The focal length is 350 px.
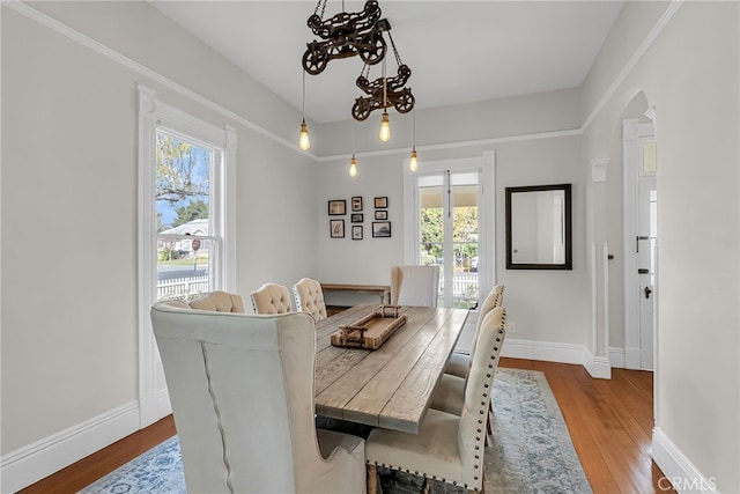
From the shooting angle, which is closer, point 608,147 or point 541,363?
point 608,147

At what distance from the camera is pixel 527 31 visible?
290 cm

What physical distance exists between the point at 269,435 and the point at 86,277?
74.2 inches

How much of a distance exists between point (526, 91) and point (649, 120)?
126 cm

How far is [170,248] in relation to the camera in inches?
111

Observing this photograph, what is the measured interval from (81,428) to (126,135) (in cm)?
192

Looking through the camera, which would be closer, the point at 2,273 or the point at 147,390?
the point at 2,273

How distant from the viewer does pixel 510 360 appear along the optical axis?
157 inches

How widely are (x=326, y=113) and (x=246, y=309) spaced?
2716mm

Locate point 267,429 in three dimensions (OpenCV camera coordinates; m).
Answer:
(-0.32, 0.58, 1.09)

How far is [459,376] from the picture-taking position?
232 centimetres

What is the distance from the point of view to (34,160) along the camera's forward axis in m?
1.94

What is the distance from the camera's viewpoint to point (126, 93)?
242 cm

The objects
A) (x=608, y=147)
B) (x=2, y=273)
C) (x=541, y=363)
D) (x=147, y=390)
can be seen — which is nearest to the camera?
(x=2, y=273)

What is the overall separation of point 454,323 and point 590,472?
114 centimetres

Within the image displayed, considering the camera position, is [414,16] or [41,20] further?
[414,16]

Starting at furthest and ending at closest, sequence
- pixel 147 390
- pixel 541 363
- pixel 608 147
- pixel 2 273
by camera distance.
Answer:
pixel 541 363
pixel 608 147
pixel 147 390
pixel 2 273

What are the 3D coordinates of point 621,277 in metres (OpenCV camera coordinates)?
(2.67, 0.32, 3.68)

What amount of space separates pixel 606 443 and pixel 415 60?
3.45 metres

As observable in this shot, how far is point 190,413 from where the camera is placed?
1.20 m

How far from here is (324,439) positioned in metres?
1.48

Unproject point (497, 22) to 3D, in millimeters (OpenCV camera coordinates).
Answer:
(1026, -1802, 2781)

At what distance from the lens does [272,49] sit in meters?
3.13
